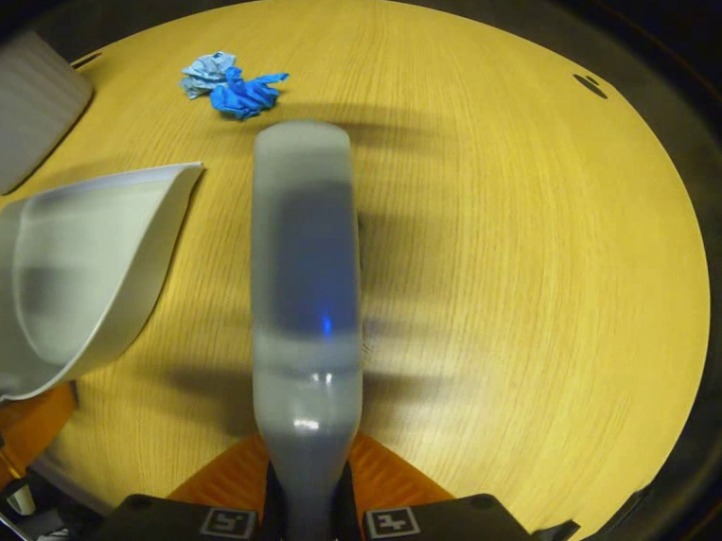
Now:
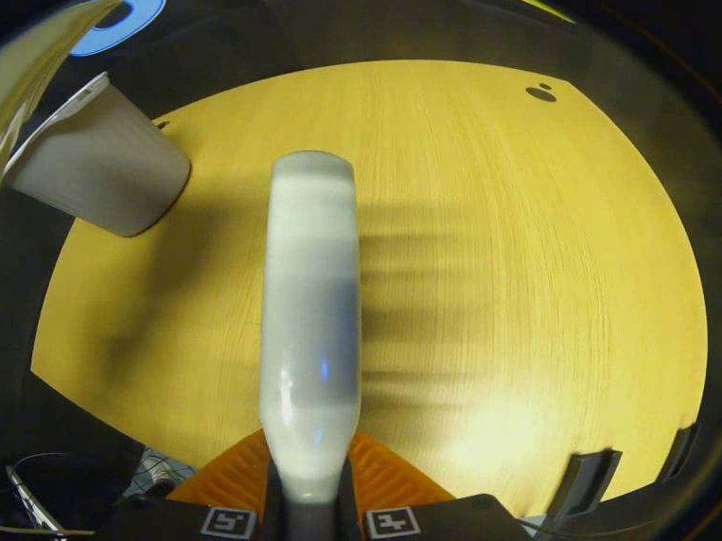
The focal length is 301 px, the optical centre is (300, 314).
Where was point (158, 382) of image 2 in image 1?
hidden
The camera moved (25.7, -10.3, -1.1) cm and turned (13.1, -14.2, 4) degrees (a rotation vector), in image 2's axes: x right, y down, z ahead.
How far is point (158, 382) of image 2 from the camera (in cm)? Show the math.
Match in image 1: hidden, so can't triangulate
Depth by eye: about 30.2 cm
